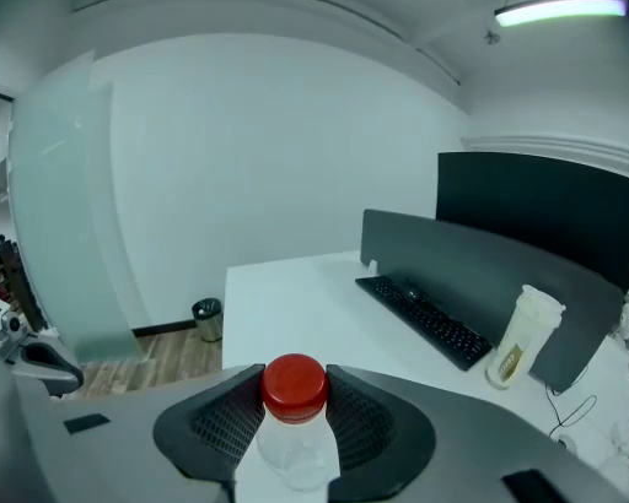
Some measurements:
**Question:** distance from camera to the bottle located at column 295, row 390, in m? Format: JSON
**Answer:** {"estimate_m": 0.08}

**Question:** What distance separates the bottle located at column 295, row 390 from the point at column 214, row 217, in m? Format: JSON
**Answer:** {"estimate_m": 1.47}

**Question:** From this vantage point, how far off is the point at column 156, row 336, in m? Format: JSON
**Answer:** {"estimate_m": 1.25}

